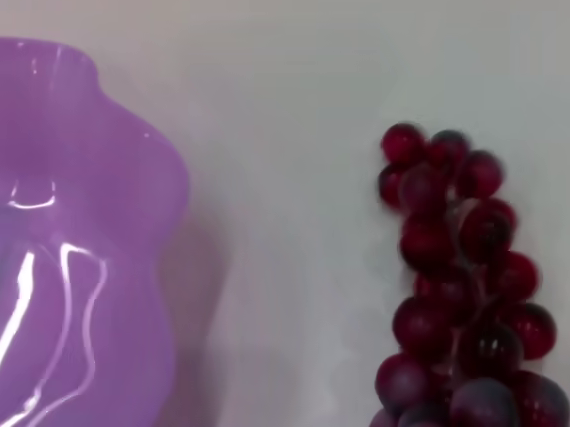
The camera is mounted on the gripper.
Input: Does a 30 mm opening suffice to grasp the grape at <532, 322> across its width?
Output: yes
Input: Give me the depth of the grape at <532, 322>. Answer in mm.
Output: 228 mm
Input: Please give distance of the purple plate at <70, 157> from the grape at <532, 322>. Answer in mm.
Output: 204 mm
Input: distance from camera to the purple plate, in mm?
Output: 268 mm
